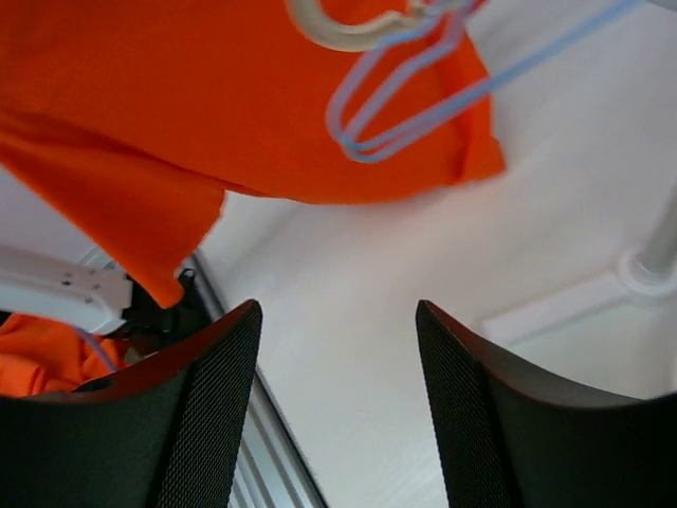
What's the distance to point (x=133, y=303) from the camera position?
18.7 inches

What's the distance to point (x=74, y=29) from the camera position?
10.1 inches

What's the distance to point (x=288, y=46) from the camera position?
12.8 inches

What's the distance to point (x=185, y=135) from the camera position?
13.0 inches

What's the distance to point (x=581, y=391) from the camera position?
2.9 inches

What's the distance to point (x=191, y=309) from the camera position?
23.4 inches

